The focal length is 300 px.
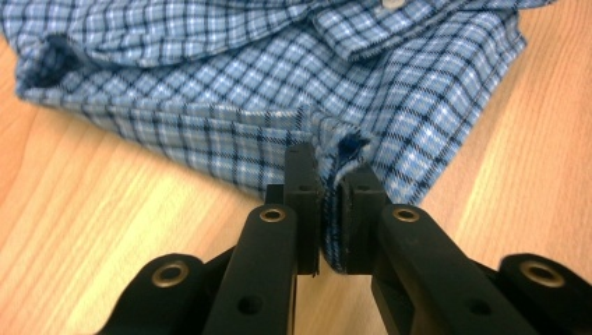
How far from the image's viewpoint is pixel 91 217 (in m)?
0.136

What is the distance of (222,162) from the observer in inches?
4.96

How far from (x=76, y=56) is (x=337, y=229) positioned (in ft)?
0.548

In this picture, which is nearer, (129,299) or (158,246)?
(129,299)

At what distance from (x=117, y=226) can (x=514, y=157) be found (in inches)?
7.08

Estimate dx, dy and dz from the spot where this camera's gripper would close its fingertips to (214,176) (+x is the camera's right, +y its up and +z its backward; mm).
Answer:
(-46, 4, -21)

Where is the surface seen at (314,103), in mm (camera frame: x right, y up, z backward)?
(9, 31, -148)

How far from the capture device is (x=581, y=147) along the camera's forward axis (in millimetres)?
135

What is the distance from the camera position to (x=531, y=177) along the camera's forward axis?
0.431 ft

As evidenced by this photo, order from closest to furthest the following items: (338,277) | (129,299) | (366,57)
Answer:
(129,299) → (338,277) → (366,57)

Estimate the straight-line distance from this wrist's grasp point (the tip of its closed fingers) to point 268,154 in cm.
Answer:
2.6

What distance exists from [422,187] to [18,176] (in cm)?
18.1

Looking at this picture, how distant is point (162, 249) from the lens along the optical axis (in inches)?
5.04

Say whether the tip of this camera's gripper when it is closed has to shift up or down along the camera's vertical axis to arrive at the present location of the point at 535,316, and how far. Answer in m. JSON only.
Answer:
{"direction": "down", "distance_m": 0.018}

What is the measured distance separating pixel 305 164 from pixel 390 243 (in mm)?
36

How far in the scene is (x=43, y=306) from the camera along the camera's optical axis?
0.123 metres

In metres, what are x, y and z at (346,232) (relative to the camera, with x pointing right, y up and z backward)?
(0.014, -0.018, -0.084)

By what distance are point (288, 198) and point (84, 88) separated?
0.472ft

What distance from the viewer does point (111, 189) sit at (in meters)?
0.140

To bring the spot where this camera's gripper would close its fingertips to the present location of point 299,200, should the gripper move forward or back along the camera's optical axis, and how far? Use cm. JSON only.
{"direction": "back", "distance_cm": 3.4}

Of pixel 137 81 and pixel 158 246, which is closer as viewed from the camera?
pixel 158 246

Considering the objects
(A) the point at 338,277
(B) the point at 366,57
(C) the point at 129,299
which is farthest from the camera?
(B) the point at 366,57

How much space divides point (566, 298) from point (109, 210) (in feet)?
0.512

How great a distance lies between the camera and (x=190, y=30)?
165mm

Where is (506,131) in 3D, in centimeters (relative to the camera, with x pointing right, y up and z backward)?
(9.7, 1.7, -13.9)

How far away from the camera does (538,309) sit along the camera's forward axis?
5.2 cm

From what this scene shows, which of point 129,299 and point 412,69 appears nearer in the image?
point 129,299
